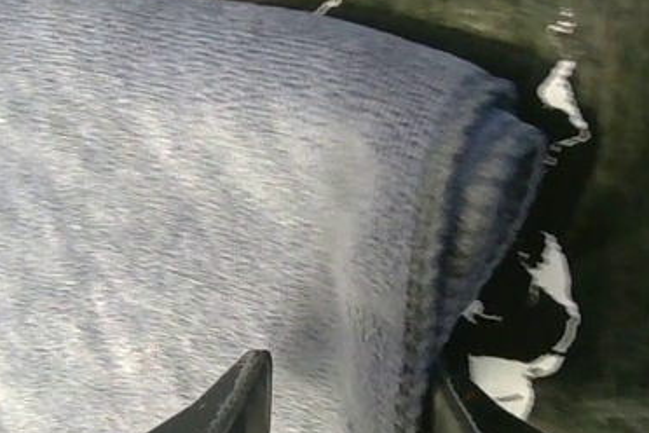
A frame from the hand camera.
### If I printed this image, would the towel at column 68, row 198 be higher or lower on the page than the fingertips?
higher

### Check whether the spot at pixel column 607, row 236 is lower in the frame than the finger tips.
no

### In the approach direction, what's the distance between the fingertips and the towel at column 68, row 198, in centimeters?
4.8 cm

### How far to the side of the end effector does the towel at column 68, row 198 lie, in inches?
2.8 in left

